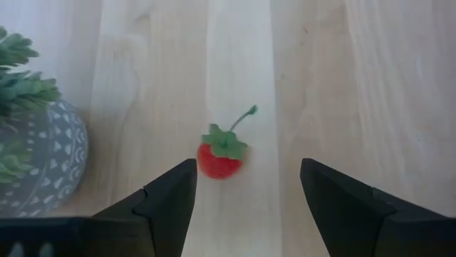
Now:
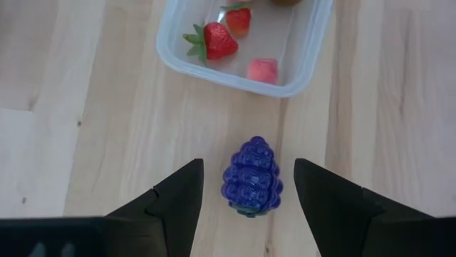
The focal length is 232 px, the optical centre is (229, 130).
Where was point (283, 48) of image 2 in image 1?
out of view
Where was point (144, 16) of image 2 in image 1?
[354, 144]
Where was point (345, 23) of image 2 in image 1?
out of view
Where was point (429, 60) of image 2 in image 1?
out of view
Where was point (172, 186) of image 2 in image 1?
on the gripper
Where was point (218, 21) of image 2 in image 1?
out of view
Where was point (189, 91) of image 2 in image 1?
out of view
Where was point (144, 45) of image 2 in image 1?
hidden
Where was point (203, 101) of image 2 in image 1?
out of view
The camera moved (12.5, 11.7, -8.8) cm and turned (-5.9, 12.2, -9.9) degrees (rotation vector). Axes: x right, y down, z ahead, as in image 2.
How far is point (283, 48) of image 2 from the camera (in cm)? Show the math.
In image 1: out of view, so can't triangulate
Estimated depth ≈ 22.6 cm
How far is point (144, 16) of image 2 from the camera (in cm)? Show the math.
In image 1: (354, 144)
Lens distortion: small
With the camera's turn undone = (354, 144) rotated by (5.9, -12.2, 9.9) degrees = (294, 135)
Shift in x = 294 − 144 = 150 px
Pixels from centre = 294 − 229 = 65 px
Depth = (focal length × move right − pixels from centre × move ahead) ÷ shift = (232 × 12.5 − 65 × (-8.8)) ÷ 150 = (2900 − (-572)) ÷ 150 = 3472 ÷ 150 = 23.1 cm
